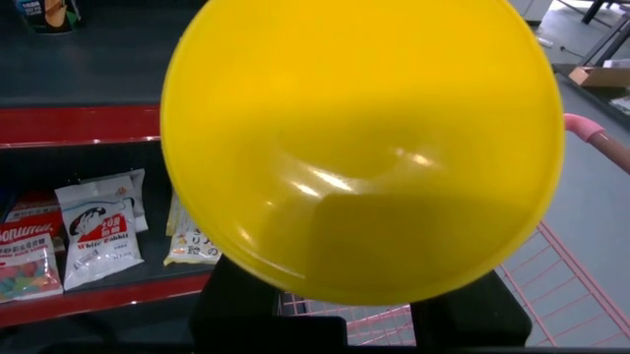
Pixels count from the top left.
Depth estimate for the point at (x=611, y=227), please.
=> 149.4 centimetres, roughly.
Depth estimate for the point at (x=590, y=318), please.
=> 117.6 centimetres, roughly.
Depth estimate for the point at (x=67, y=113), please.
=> 32.1 centimetres, roughly.
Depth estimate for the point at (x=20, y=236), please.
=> 61.7 centimetres, roughly.
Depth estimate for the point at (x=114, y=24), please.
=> 46.4 centimetres, roughly.
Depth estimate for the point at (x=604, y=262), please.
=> 137.5 centimetres, roughly.
